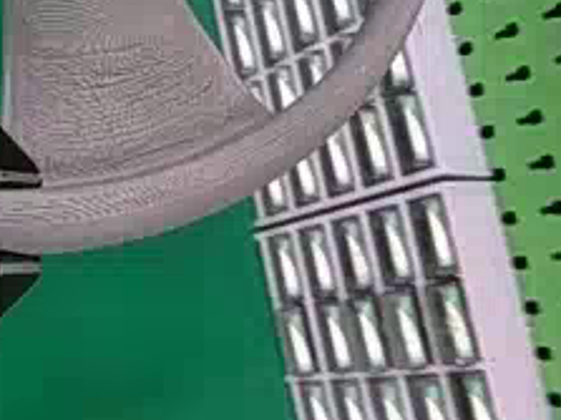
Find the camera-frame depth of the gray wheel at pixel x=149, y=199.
0.132 m or so.

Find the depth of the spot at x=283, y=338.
0.592 m or so.

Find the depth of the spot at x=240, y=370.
0.561 m or so.

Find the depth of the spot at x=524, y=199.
0.599 m or so.

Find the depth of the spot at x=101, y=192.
0.130 m or so.

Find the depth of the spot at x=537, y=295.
0.593 m or so.

